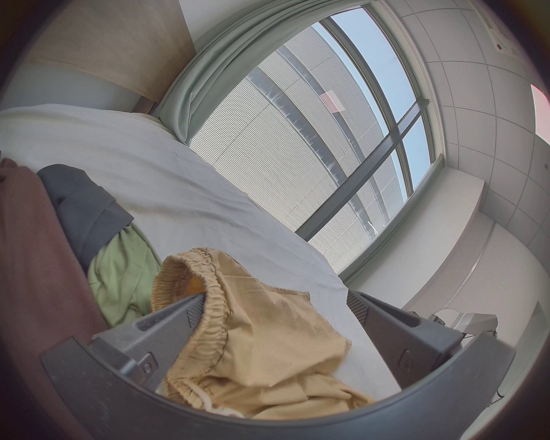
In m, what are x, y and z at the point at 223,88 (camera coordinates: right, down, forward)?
(-0.304, -0.775, 0.660)

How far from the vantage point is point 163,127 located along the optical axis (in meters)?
0.600

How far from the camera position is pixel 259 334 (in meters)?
0.194

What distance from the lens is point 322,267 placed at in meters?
1.051

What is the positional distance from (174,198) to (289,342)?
0.386 m

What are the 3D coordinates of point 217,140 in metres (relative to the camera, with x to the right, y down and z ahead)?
(-0.395, -0.548, 0.895)

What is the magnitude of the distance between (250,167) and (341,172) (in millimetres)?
878

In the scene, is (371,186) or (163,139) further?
(371,186)

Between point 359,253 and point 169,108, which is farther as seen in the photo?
point 359,253

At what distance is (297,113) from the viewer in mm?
970

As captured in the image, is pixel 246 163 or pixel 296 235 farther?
pixel 296 235

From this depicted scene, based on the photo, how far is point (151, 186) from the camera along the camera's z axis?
0.854ft

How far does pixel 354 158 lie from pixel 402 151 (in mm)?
723

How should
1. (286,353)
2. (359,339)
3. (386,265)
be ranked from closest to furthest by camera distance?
(286,353), (359,339), (386,265)

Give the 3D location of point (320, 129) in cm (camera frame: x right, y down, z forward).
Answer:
(36.7, -75.3, 107.7)

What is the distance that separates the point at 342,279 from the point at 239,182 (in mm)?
1746

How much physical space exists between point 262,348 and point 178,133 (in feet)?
3.335

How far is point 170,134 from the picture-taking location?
0.656 m

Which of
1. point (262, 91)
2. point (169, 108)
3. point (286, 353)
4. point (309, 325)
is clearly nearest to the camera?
point (286, 353)

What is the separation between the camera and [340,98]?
970mm

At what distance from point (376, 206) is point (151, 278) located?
1.982 m

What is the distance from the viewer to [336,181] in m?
1.377

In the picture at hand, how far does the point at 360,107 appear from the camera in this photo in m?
1.046
